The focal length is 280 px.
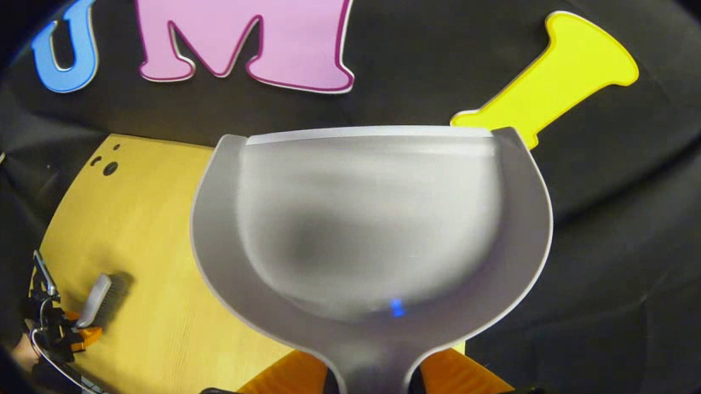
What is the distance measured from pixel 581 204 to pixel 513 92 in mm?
432

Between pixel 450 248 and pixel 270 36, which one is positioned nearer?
pixel 450 248

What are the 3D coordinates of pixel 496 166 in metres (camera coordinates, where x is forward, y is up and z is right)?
(0.163, 0.025, 0.097)

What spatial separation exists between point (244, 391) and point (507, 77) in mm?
397

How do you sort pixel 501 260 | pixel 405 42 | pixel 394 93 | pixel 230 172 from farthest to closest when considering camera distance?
pixel 394 93, pixel 405 42, pixel 230 172, pixel 501 260

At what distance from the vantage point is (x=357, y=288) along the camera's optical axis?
0.144m

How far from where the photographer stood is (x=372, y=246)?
0.154 metres

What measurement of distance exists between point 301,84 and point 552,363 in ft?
3.110

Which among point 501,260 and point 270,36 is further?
point 270,36

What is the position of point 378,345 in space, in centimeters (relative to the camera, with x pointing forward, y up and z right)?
(10.8, -7.8, 1.2)

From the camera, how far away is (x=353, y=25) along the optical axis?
0.798 feet

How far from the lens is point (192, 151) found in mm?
570

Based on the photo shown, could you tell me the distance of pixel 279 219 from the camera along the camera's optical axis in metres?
0.165

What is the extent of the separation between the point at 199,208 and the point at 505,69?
1.142ft

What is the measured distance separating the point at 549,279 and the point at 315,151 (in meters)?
0.741

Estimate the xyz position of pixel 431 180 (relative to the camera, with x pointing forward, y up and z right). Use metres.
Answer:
(0.164, 0.012, 0.050)

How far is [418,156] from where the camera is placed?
0.561 feet

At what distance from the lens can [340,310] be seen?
138 millimetres

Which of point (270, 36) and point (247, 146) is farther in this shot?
point (270, 36)

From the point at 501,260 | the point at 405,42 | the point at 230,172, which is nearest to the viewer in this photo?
the point at 501,260

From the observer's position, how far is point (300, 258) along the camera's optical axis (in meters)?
0.154

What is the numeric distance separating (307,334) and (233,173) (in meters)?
0.124

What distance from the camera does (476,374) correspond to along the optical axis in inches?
3.00
